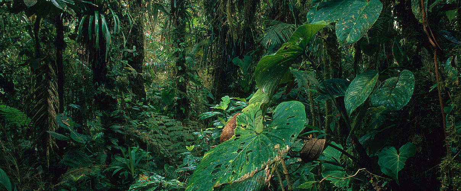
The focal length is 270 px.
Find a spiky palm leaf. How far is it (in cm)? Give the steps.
Position in the image: (46, 105)
Endpoints: (46, 59), (48, 164)
Size in pixels = √((48 − 46)² + (164 − 59)²) = 105 px
Real size ≈ 126.2 cm
Distance from the camera = focal length × real size ÷ size in pixels = 270 × 126.2 ÷ 105 = 324.5 cm
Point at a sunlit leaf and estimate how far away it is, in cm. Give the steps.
Position in the image: (360, 90)
Endpoints: (345, 109), (374, 70)
Size in pixels = √((374 − 345)² + (109 − 70)²) = 49 px
Real size ≈ 28.4 cm
Distance from the camera = focal length × real size ÷ size in pixels = 270 × 28.4 ÷ 49 = 156.5 cm
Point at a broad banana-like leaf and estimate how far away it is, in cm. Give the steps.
Position in the image: (283, 58)
Endpoints: (258, 86), (319, 22)
Size in pixels = √((319 − 258)² + (86 − 22)²) = 88 px
Real size ≈ 53.9 cm
Distance from the camera = focal length × real size ÷ size in pixels = 270 × 53.9 ÷ 88 = 165.4 cm
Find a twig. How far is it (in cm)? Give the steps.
Position in the image: (343, 178)
Endpoints: (318, 182), (367, 170)
Size in pixels = √((367 − 318)² + (182 − 170)²) = 50 px
Real size ≈ 28.6 cm
Distance from the camera = focal length × real size ÷ size in pixels = 270 × 28.6 ÷ 50 = 154.4 cm
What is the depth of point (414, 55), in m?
1.88
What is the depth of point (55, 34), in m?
3.65
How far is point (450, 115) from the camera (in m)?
1.57
